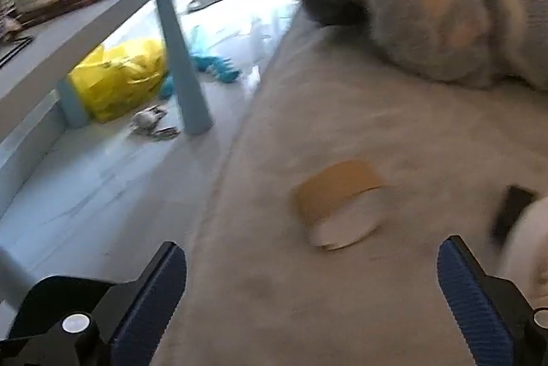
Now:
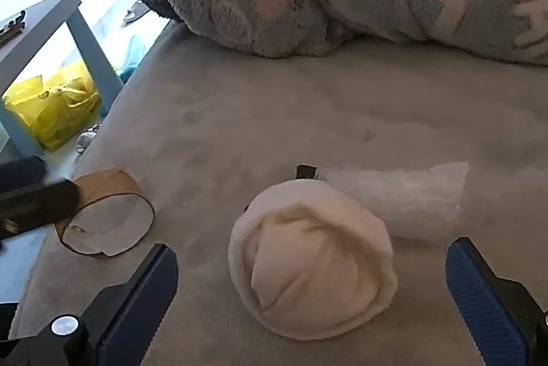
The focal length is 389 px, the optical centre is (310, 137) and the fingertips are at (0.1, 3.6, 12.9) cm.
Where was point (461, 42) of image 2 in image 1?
out of view
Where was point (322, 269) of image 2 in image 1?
out of view
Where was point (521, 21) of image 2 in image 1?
out of view
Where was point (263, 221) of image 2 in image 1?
out of view
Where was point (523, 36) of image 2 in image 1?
out of view
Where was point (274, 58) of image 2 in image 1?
[437, 82]
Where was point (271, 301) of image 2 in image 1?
out of view
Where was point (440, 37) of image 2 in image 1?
out of view
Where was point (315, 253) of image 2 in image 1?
out of view
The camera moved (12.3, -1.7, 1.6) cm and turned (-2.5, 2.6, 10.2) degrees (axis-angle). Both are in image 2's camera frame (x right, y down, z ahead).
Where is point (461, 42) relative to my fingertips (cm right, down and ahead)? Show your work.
Match in image 1: out of view, so can't triangulate
Estimated depth ≈ 27.9 cm
Right of the camera ≈ 11.7 cm
Down from the camera ≈ -7.4 cm
From the fingertips = (right, down, depth) − fingertips = (11.7, -7.4, 27.9) − (0.1, 3.6, 12.9) = (11.6, -11.0, 15.0) cm
If I closed now, would that point be between the fingertips? no
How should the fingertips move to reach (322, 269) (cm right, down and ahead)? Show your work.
Match in image 1: out of view, so can't triangulate
Estimated depth ≈ 12.6 cm
Right of the camera ≈ 0.4 cm
Down from the camera ≈ 4.5 cm
From the fingertips = (right, down, depth) − fingertips = (0.4, 4.5, 12.6) − (0.1, 3.6, 12.9) = (0.3, 0.9, -0.3) cm
If I closed now, would that point be between the fingertips? yes
